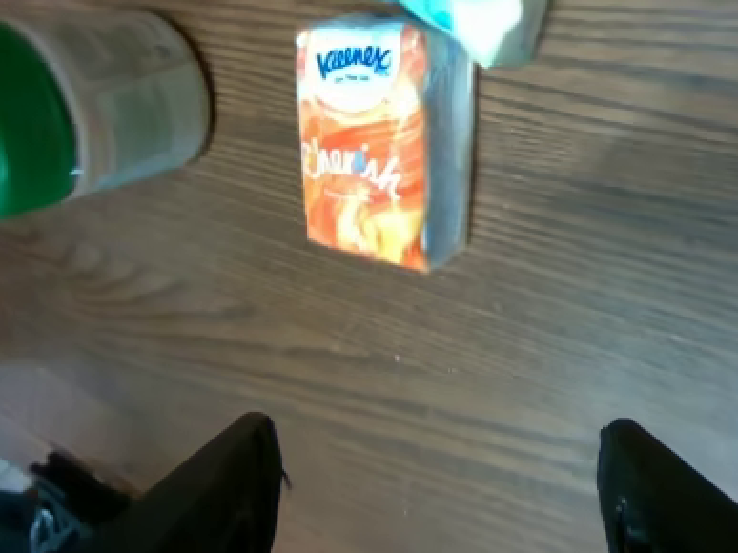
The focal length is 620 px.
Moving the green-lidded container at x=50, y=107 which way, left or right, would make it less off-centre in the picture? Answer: Right.
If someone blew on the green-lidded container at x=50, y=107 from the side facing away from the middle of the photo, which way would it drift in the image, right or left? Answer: Right.
